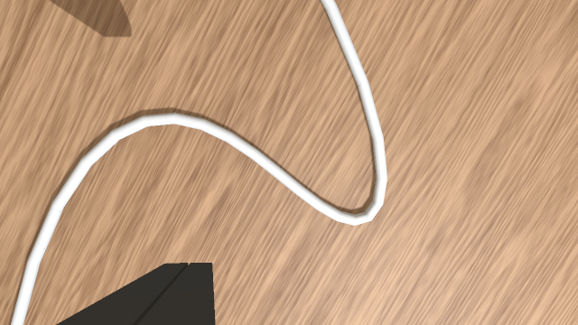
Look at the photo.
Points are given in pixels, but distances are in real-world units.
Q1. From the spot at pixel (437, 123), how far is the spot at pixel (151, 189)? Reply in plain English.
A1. About 18.3 cm.

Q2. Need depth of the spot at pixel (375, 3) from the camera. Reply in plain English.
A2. The spot at pixel (375, 3) sits about 22.9 cm away.

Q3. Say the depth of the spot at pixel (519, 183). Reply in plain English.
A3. Looks like 25.2 cm.

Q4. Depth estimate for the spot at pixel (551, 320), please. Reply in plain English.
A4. The camera is 26.9 cm from the spot at pixel (551, 320).

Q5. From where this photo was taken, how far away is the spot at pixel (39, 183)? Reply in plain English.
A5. The camera is 23.2 cm from the spot at pixel (39, 183).

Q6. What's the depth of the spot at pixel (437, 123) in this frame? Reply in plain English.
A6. 24.2 cm.

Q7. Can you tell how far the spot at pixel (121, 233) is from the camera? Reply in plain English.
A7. Its depth is about 24.0 cm.

